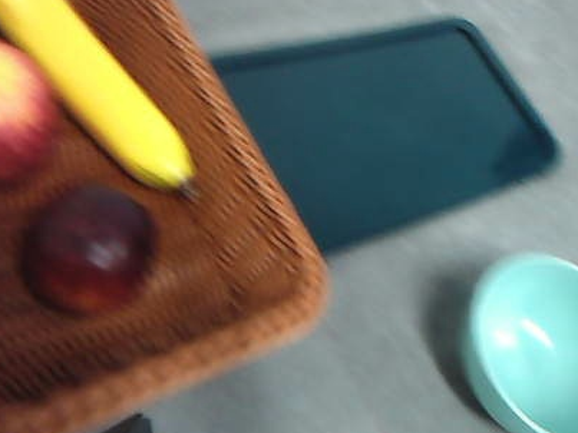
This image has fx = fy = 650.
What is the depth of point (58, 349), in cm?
33.0
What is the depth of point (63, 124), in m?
0.379
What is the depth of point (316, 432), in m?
0.368
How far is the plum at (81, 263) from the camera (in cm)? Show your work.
True size ≈ 6.2 cm
Edge pixels: (56, 305), (125, 195)
Size in pixels = √((125 - 56)² + (305 - 195)²) = 130 px
Distance from the camera = focal length · true size / size in pixels = 650 · 6.2 / 130 = 31.0 cm
